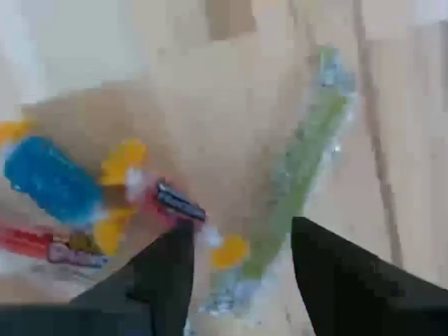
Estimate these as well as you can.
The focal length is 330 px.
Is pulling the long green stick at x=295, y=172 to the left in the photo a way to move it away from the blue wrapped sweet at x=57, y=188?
no
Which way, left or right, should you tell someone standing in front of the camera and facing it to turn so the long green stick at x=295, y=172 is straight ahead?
left
